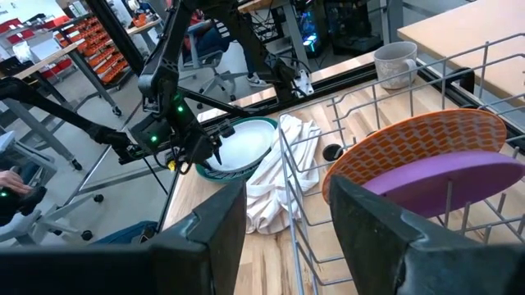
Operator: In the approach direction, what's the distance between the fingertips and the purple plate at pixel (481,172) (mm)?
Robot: Close to 117 mm.
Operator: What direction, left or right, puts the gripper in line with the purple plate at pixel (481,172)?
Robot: The answer is right.
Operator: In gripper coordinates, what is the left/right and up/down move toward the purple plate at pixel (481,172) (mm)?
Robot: Move 186 mm right and 48 mm down.
